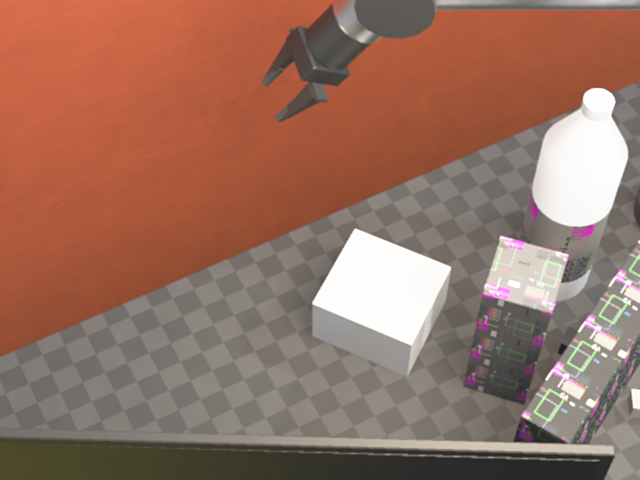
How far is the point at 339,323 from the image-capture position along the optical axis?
4.695 ft

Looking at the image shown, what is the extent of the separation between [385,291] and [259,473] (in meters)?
0.524

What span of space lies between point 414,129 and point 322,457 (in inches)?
49.30

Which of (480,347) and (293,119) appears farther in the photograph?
(293,119)

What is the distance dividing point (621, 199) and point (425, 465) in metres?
0.774

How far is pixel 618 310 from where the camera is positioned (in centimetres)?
127.6

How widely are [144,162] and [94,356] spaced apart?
43.3 cm

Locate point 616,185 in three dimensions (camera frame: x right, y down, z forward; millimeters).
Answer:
(311, -57, 1352)

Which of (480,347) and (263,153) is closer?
(480,347)

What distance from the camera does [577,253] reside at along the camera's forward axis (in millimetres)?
1430

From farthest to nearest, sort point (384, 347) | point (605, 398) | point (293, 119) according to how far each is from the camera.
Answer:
point (293, 119) > point (384, 347) > point (605, 398)

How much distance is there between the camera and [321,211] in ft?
7.080

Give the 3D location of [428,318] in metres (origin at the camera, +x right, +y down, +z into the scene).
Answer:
(0.121, 0.088, 1.438)

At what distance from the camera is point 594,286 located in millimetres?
1524

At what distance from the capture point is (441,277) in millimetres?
1443

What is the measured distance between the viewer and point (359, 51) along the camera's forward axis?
1389mm

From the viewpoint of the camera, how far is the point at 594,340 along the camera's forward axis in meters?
1.257

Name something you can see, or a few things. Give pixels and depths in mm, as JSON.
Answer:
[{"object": "bottle", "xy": [576, 187], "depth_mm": 1329}]
